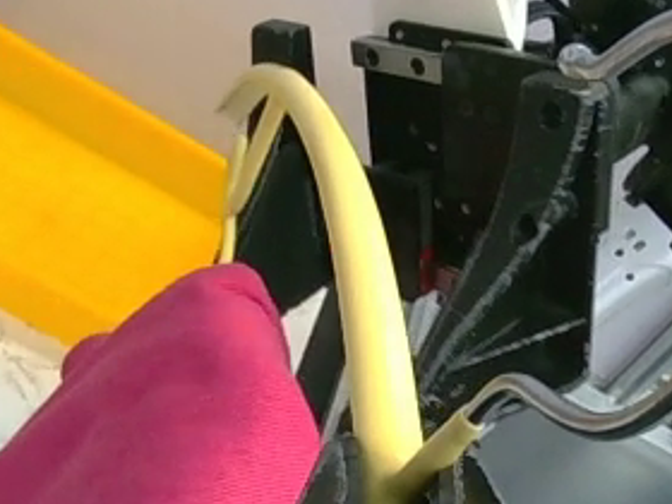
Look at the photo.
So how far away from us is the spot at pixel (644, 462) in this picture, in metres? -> 0.936
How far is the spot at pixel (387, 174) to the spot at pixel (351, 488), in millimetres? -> 222
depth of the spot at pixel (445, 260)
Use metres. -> 0.346
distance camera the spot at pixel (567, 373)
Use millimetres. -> 296
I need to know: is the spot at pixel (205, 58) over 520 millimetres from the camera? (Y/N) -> Y
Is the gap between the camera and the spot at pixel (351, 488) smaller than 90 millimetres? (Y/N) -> N
